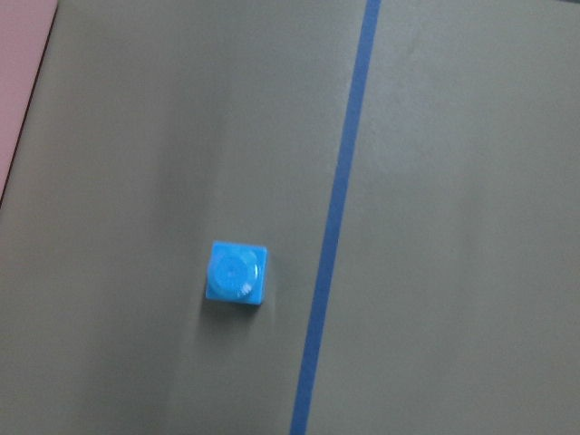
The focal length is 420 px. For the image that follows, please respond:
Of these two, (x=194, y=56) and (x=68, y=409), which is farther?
(x=194, y=56)

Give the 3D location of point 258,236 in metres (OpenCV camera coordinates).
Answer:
(-0.020, 0.013, 0.262)

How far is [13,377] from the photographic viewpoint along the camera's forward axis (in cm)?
25.1

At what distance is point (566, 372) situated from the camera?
24.8 centimetres

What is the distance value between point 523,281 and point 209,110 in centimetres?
22.5

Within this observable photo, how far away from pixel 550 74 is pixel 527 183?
0.253 ft

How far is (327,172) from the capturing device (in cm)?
26.8

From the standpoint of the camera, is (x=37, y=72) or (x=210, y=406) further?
(x=37, y=72)

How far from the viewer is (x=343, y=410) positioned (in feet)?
0.807

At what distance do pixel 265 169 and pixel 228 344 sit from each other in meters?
0.111

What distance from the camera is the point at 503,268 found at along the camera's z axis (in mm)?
258

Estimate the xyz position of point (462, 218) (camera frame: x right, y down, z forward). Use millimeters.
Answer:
(107, 2, 263)

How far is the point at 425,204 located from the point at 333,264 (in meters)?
0.069

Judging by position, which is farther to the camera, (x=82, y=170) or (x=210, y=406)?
(x=82, y=170)

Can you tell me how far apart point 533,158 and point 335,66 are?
0.141 metres

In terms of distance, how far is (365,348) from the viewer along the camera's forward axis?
0.824ft

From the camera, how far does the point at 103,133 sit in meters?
0.274

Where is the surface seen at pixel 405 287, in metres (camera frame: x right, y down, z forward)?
(0.070, 0.044, 0.257)

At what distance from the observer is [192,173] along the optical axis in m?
0.269

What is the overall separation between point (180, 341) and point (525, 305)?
0.210 meters

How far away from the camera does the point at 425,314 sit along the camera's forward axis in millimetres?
254
